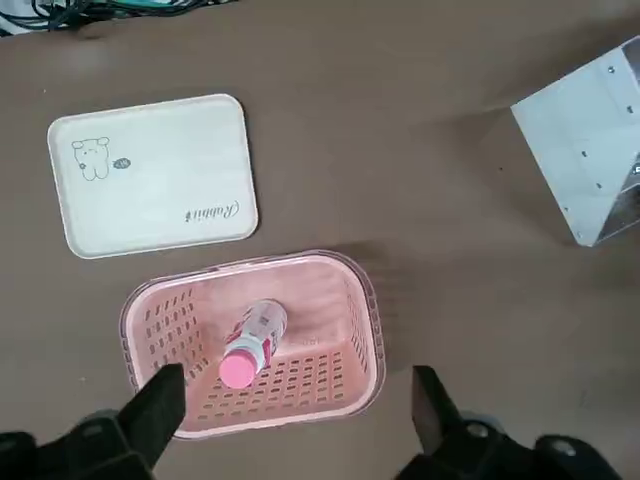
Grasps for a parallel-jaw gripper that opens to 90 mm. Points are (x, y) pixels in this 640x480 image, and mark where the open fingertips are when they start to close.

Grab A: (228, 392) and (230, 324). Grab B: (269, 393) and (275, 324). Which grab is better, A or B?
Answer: A

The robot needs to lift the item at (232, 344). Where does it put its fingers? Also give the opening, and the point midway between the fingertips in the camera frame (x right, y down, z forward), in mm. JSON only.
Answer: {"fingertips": [[207, 359], [281, 359]], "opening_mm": 86, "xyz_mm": [-89, 131, 444]}

